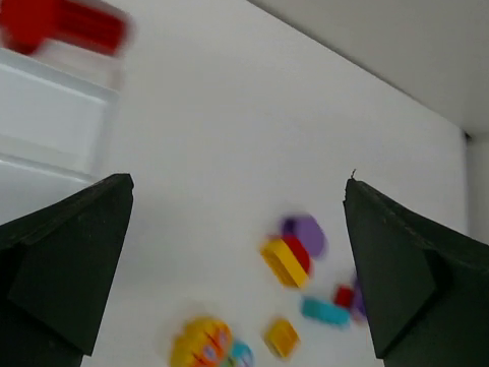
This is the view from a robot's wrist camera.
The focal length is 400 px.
### To put the red lego at [60, 17] at the white tray at [19, 107], which way in the frame must it move? Answer with up or down.
down

### right or left: to end up in the horizontal centre of the frame, which way does the white tray at [19, 107] move?
right

### Which way — right or left — should the gripper move to back off from the red lego at [60, 17]?
right

